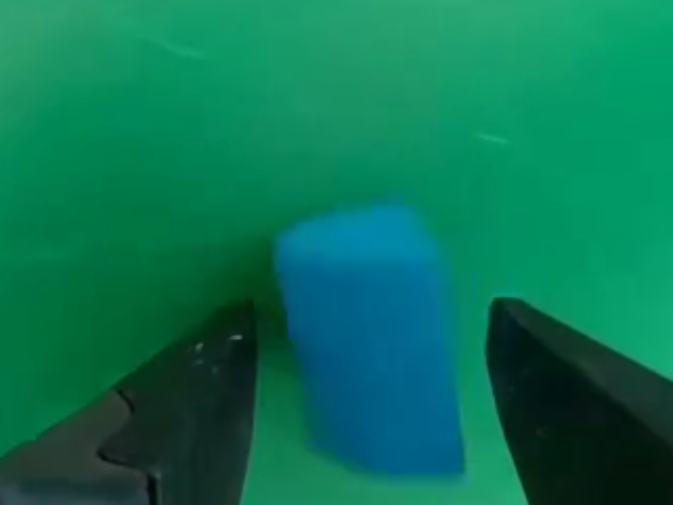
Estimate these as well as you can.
Question: My fingers vs the small blue block at pixel 365,340: how far apart, left to right?
Answer: 0.002 m to the left

